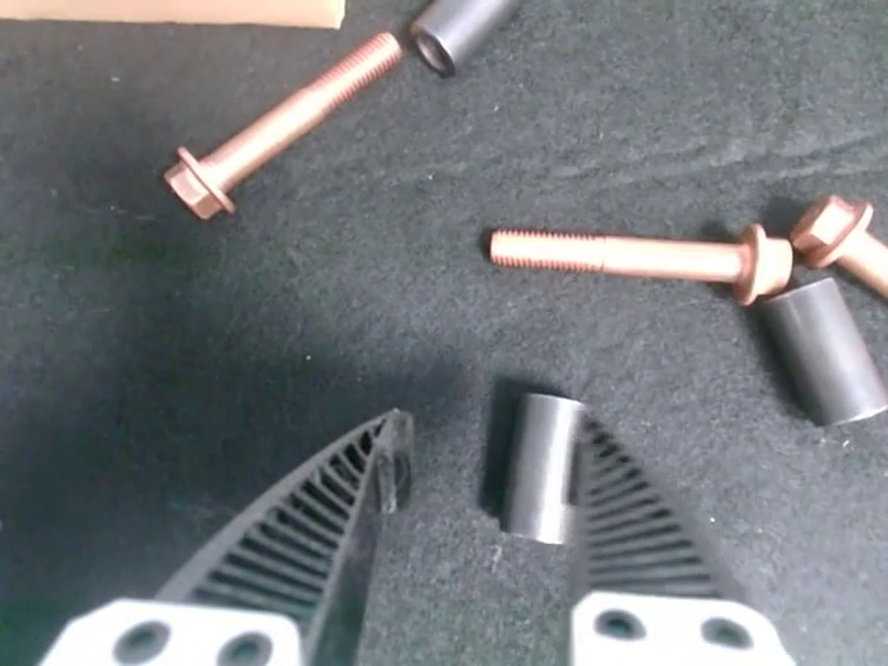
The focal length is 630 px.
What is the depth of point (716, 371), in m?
0.172
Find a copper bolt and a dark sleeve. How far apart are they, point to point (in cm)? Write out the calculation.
Copper bolt: at (630, 253), depth ~ 17.0 cm
Dark sleeve: at (540, 465), depth ~ 15.6 cm
Gap in the image plane ~ 6.0 cm
Depth gap = 17.0 - 15.6 = 1.4 cm
Straight-line distance = sqrt(gap in the image plane**2 + depth gap**2) = sqrt(6.0**2 + 1.4**2) = 6.2 cm
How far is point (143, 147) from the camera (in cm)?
19.0
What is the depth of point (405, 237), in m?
0.182
